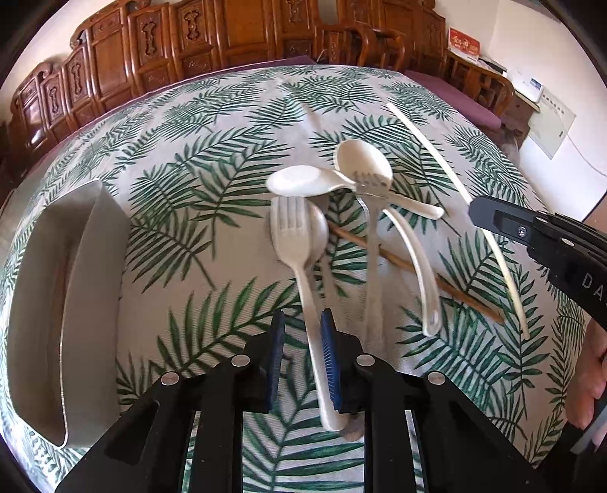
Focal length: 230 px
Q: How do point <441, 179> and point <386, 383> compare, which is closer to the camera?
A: Of point <386, 383> and point <441, 179>, the one nearer the lens is point <386, 383>.
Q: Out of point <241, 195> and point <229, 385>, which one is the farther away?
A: From the camera's viewpoint, the farther of point <241, 195> and point <229, 385> is point <241, 195>.
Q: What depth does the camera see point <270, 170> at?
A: The estimated depth of point <270, 170> from the camera is 20.4 centimeters.
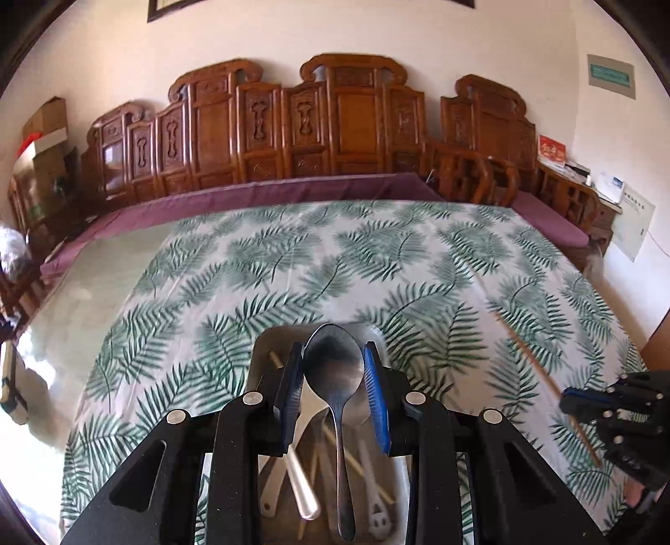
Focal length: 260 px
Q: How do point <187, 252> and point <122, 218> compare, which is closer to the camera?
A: Of point <122, 218> and point <187, 252>, the one nearer the lens is point <187, 252>.
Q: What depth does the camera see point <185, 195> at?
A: The estimated depth of point <185, 195> from the camera is 105.2 centimeters.
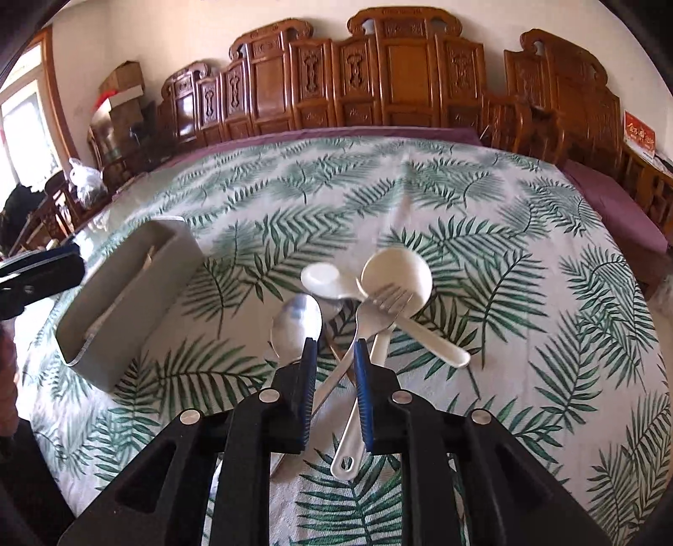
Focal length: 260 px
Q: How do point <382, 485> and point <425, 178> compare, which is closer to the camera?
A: Of point <425, 178> and point <382, 485>, the one nearer the lens is point <382, 485>.
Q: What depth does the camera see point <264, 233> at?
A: The estimated depth of point <264, 233> from the camera is 29.4 centimeters.
